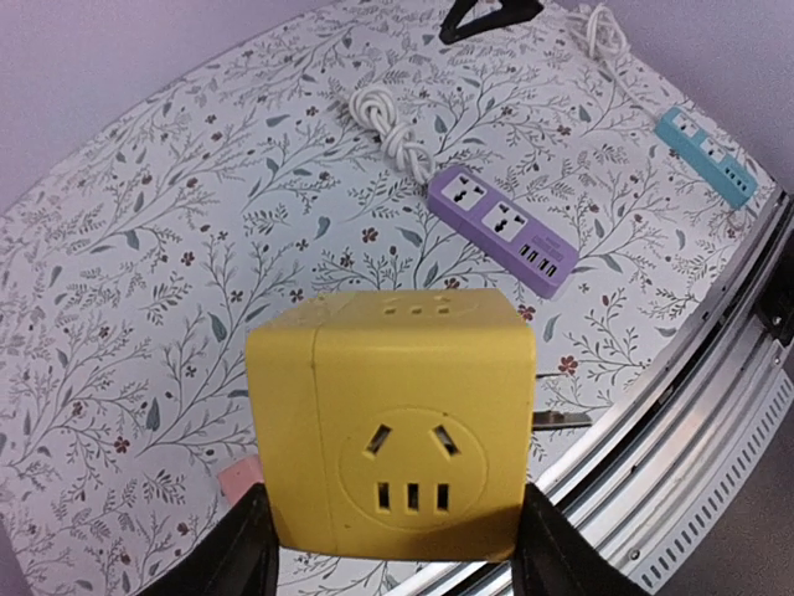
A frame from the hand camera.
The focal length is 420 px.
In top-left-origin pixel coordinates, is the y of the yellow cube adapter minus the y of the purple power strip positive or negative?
positive
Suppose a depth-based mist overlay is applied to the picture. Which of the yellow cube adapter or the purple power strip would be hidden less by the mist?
the yellow cube adapter
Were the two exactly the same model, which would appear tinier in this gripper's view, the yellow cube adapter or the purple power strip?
the purple power strip
